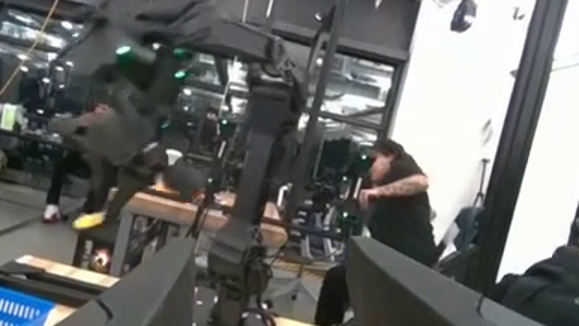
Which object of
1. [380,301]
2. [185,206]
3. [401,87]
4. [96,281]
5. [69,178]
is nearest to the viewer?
[380,301]

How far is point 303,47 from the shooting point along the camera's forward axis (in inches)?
188.17

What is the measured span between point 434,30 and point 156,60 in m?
4.75

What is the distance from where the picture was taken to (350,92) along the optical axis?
4979mm

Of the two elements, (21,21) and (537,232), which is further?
(21,21)

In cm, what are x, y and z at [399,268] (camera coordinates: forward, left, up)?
(9.0, -2.0, -1.9)

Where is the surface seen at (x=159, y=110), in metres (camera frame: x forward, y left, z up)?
(0.539, 0.147, 0.059)

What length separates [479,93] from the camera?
15.097 ft

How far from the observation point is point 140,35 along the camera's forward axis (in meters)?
0.51

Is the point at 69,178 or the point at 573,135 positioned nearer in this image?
the point at 573,135

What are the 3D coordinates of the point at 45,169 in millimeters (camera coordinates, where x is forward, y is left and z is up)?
(4524, 2397, -57)

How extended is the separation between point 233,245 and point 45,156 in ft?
14.54

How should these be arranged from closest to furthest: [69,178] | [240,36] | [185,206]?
[240,36] < [185,206] < [69,178]

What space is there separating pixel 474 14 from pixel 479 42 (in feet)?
0.91

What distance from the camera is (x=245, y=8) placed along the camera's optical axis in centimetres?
471.2

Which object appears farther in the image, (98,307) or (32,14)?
(32,14)

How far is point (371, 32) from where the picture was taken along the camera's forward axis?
16.311 ft

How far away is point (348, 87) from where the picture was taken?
497.6 centimetres

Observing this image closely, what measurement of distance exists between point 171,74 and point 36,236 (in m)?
3.67

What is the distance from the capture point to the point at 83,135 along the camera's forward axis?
0.50 meters

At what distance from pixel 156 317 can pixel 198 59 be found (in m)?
0.54

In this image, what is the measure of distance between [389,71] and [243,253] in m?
4.54

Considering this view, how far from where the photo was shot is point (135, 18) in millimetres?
513
